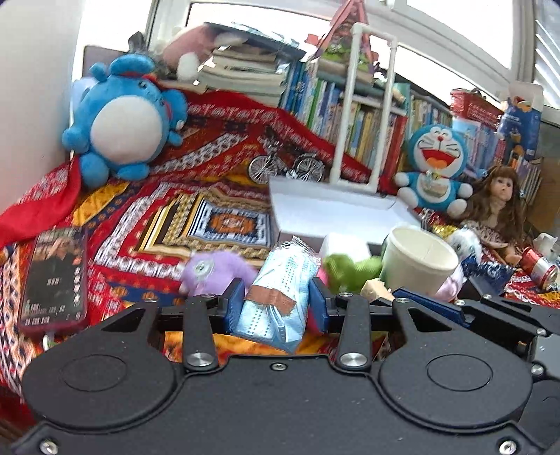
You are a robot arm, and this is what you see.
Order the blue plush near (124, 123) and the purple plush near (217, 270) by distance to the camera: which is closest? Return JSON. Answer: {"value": "purple plush"}
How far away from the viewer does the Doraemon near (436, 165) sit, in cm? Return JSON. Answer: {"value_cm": 57.3}
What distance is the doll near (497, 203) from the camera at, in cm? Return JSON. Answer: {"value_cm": 48.9}
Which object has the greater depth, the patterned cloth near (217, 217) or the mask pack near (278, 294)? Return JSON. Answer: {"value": "patterned cloth"}
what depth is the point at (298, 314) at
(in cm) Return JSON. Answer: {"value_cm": 12.8}
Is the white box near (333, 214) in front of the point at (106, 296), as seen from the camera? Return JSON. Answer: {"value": false}
